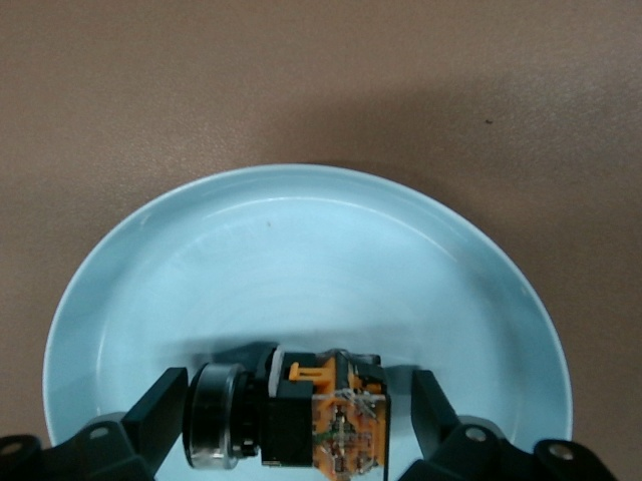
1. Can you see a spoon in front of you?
No
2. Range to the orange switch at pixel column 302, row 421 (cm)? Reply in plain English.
The orange switch at pixel column 302, row 421 sits about 12.3 cm away.
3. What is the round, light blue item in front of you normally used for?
It's a plate, normally used for serving food.
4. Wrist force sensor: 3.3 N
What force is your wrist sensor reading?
My wrist force sensor is reading 3.3 N.
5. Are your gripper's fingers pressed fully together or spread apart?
Spread apart
